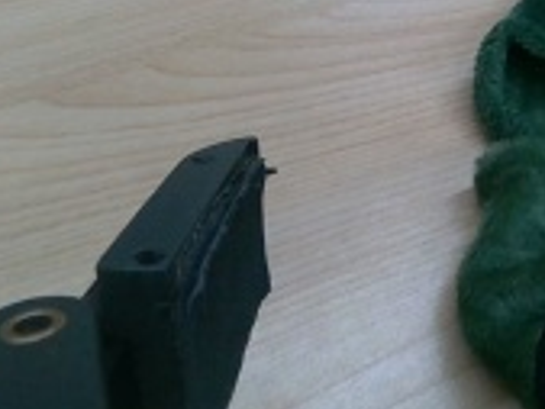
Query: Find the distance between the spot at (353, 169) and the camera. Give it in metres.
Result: 0.190m
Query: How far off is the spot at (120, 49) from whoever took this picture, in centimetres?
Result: 20.8cm
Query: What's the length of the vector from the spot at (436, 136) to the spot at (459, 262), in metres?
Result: 0.038m
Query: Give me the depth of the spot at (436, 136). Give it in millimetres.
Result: 195mm
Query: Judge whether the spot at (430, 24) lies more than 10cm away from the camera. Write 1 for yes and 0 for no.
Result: 1
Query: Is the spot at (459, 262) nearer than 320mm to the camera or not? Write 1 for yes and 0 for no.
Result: 1
